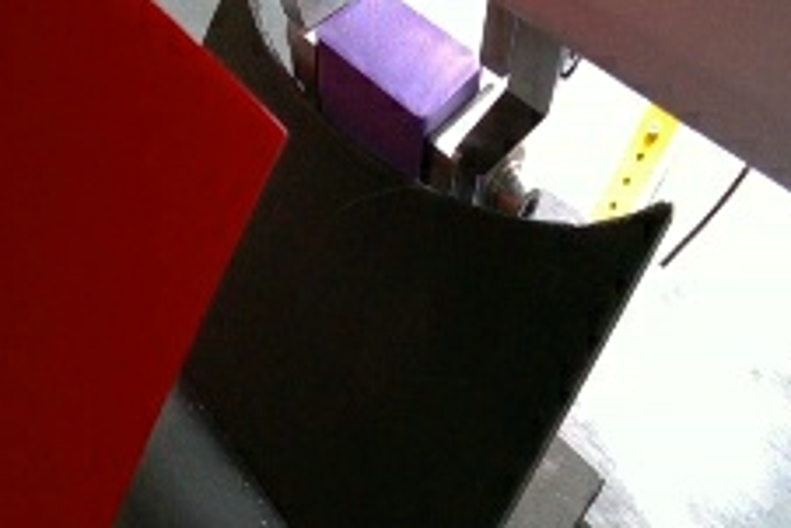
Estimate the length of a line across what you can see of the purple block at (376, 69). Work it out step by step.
Physical span ~ 3.2 cm
Endpoints: (321, 31), (444, 117)
Span in the image = sqrt((444 - 321)**2 + (117 - 31)**2) = 150 px
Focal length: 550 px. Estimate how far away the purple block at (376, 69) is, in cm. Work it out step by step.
Distance = focal length * physical span / span in the image = 550 * 3.2 / 150 = 11.7 cm
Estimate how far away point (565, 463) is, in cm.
17.7
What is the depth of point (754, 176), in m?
0.47
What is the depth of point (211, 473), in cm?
10.6
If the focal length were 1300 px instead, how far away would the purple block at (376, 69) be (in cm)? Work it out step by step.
Distance = focal length * physical span / span in the image = 1300 * 3.2 / 150 = 27.7 cm
